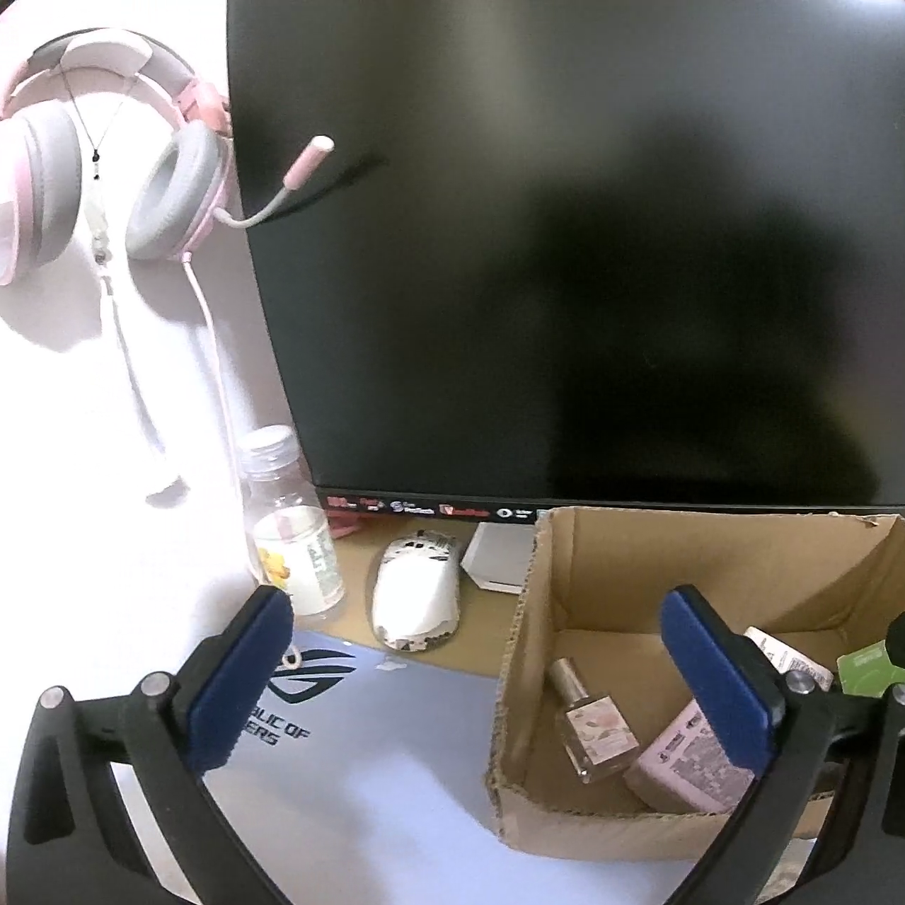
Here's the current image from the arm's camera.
Judging by the image, how wide do you think the white mouse is? Use millimeters. Return JSON. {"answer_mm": 59}
Which one is farther, camera-wise: the cardboard box at <823, 582> or the black monitor? Return JSON. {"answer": "cardboard box"}
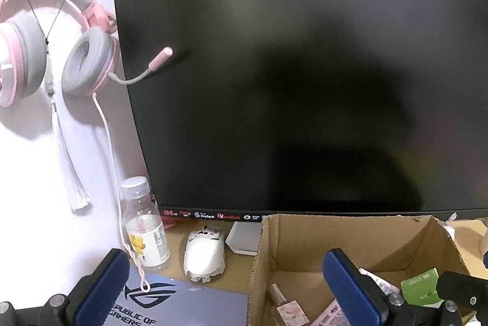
Which one is farther, camera-wise: the white mouse or the black monitor? Return JSON. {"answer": "white mouse"}
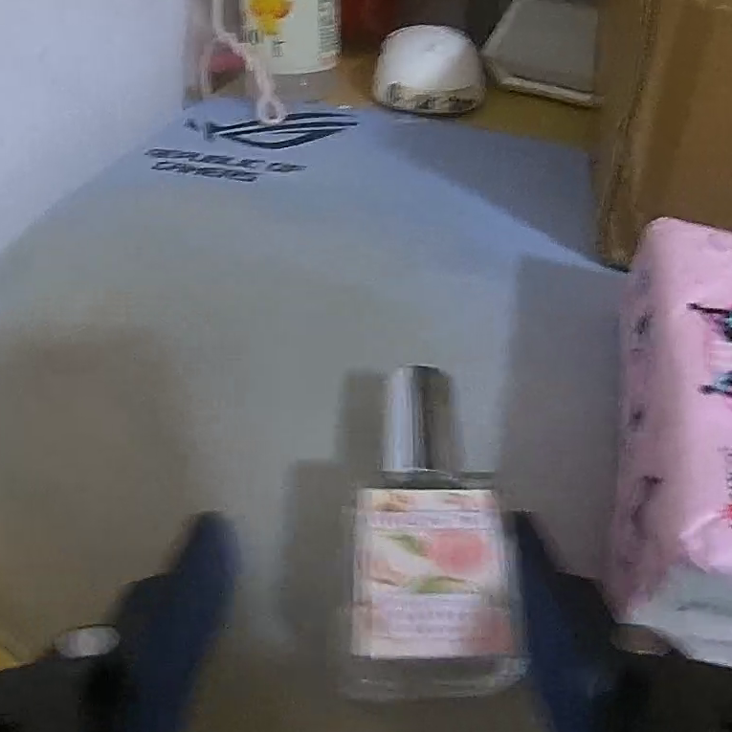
Which one is farther, camera-wise: the white mouse or the perfume bottle at <432, 610>? Return JSON. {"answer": "white mouse"}
